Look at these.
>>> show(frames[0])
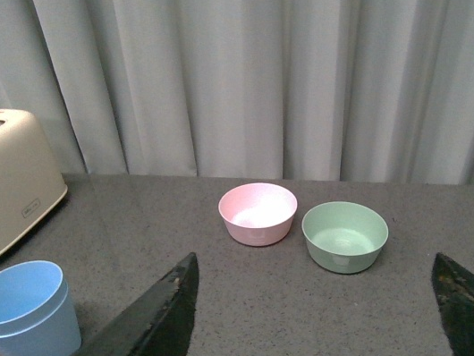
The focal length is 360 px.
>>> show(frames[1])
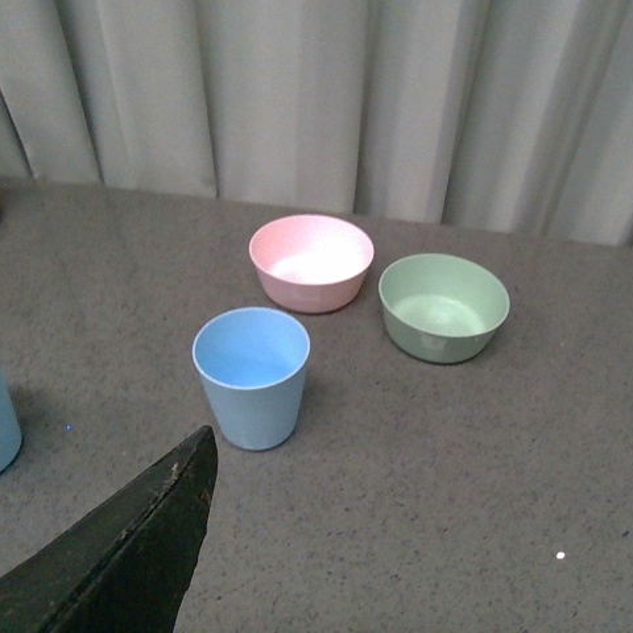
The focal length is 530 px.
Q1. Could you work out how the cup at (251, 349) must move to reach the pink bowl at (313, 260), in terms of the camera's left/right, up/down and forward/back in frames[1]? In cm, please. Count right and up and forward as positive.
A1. [2.4, 8.7, 17.4]

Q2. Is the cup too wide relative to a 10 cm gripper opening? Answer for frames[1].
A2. no

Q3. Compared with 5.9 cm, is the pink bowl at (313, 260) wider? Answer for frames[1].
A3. yes

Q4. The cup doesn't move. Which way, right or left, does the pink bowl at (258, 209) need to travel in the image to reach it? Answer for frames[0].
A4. left

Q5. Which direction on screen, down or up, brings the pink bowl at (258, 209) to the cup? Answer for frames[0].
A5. down

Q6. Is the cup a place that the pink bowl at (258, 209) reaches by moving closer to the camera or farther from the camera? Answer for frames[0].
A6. closer

